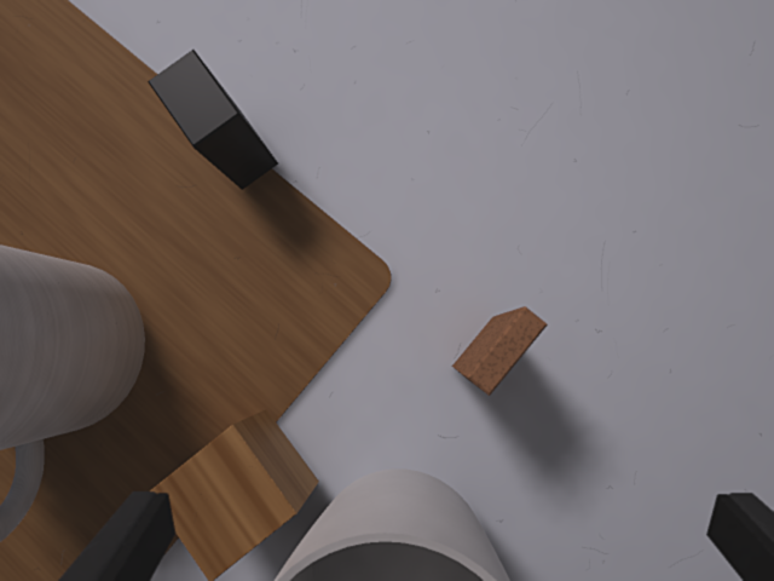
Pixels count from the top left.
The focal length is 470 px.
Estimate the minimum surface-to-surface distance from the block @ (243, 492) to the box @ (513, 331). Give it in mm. 79
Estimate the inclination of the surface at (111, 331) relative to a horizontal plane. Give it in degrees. 90
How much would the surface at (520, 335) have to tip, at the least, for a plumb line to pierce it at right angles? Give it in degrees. 0
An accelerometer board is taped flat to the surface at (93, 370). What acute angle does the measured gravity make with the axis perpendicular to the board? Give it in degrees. 90
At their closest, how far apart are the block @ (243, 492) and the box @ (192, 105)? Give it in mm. 105
